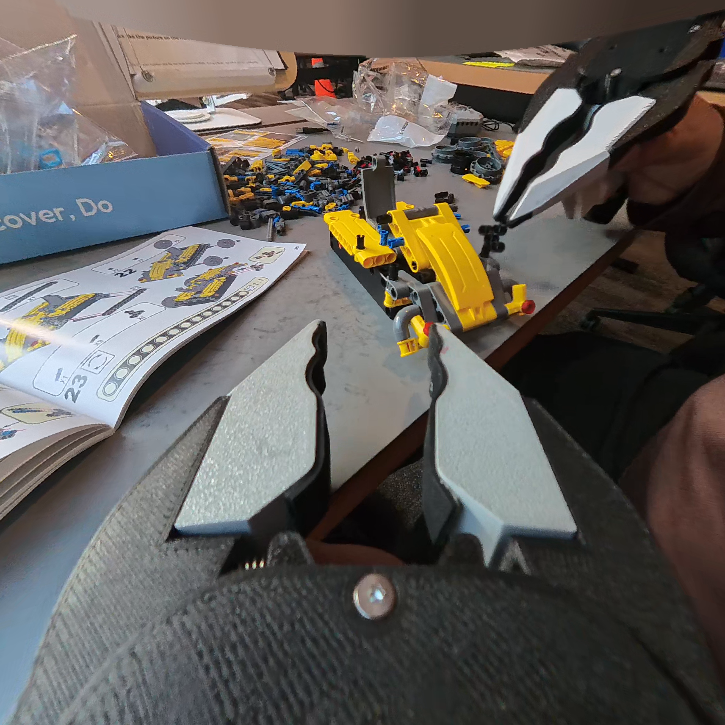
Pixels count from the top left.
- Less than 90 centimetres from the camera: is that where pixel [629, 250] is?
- No.
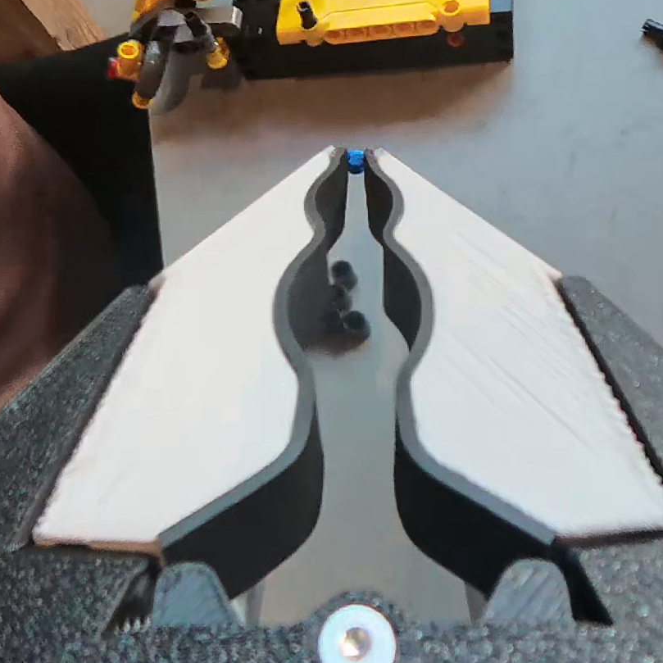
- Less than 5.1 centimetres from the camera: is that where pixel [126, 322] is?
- No.
